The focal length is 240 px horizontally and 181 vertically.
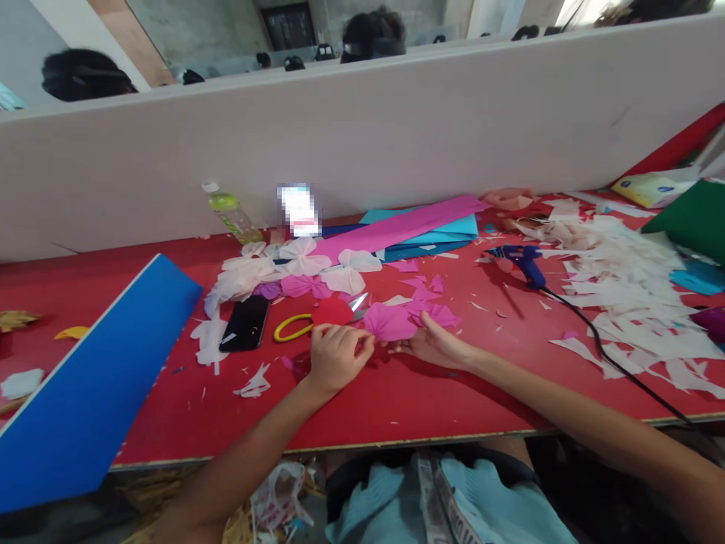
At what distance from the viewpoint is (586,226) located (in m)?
0.507

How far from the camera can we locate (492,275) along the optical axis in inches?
19.19

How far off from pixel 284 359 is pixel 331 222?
0.465m

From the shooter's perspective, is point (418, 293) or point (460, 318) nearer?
point (460, 318)

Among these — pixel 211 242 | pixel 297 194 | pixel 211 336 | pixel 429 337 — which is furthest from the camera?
pixel 211 242

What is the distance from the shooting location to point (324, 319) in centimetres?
43.0

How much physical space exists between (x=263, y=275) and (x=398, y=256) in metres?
0.309

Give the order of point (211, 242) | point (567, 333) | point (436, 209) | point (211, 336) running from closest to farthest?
point (567, 333) < point (211, 336) < point (436, 209) < point (211, 242)

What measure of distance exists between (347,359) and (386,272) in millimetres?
277

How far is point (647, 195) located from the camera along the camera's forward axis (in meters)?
0.604

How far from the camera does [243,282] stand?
48.1 centimetres

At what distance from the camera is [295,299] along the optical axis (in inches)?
19.24

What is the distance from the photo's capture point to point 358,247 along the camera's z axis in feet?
1.860

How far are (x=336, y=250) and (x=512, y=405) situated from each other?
47.0 cm

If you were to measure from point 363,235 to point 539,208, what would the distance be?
474 millimetres

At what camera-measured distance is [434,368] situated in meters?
0.353

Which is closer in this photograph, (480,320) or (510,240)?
(480,320)

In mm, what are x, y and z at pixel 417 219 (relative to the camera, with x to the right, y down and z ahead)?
(138, -174, 601)

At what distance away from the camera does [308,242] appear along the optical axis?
0.568 metres

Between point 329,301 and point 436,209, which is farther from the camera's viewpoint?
point 436,209

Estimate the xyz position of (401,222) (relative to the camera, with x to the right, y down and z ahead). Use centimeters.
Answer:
(9.7, -16.4, 60.1)

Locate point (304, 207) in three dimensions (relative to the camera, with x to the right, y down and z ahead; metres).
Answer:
(-0.141, -0.208, 0.576)

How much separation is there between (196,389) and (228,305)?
19.9 centimetres
